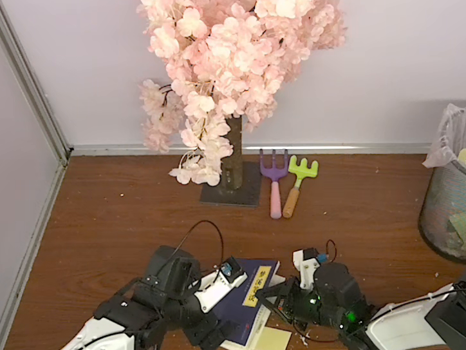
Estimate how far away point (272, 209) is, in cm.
109.6
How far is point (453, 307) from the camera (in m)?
0.534
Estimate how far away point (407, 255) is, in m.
1.037
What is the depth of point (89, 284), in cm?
99.9
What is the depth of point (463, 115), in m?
0.928
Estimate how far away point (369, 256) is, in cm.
103.5
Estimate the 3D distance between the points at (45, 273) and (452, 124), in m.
0.909
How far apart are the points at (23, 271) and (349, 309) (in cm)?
75.7
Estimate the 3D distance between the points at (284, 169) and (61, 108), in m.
0.599
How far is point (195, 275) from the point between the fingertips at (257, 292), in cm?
16.9
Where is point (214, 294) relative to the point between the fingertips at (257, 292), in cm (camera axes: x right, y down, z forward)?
-6.9, -3.3, -16.0
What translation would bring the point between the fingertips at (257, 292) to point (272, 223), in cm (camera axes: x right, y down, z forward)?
3.6, -12.4, 18.1
